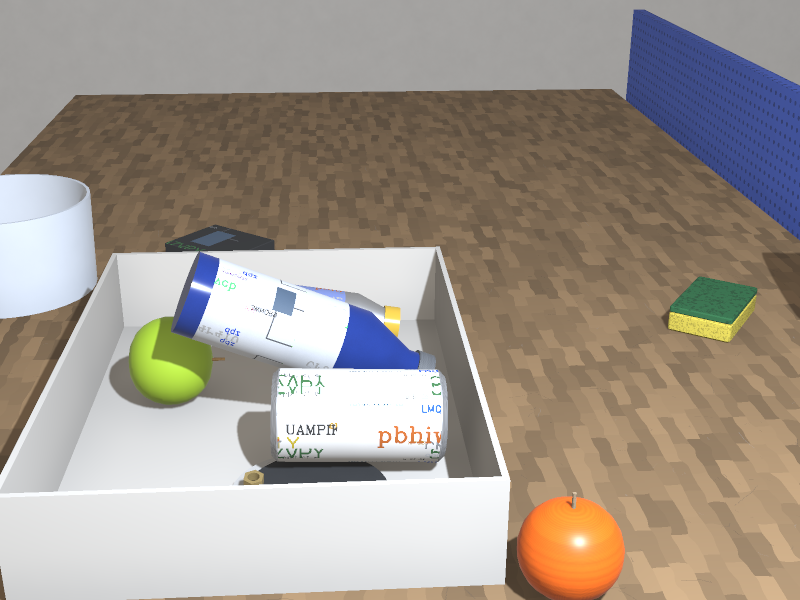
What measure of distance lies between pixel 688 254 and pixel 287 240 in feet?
1.488

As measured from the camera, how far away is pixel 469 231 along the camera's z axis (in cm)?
126.4

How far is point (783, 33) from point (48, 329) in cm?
343.9

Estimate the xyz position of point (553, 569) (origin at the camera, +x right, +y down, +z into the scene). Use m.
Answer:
(0.088, 0.155, 0.615)

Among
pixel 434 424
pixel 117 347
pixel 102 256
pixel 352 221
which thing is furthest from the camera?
pixel 352 221

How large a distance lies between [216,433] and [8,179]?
0.479 meters

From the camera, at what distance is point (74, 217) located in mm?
1040

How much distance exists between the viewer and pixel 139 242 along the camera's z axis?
4.014 feet

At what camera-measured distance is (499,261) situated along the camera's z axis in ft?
3.847

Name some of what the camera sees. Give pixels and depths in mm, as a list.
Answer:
- bottle (284,322): 770 mm
- sponge (712,309): 990 mm

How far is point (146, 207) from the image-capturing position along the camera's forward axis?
134.2 cm

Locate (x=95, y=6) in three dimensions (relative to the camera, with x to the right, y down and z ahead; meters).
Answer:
(-0.990, -0.954, 3.478)

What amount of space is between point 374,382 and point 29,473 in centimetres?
23.3

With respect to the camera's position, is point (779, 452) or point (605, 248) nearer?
point (779, 452)

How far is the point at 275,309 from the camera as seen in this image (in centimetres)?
77.0

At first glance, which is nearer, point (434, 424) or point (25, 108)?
point (434, 424)

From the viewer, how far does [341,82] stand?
3.681m

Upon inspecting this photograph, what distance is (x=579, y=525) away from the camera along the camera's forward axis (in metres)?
0.619
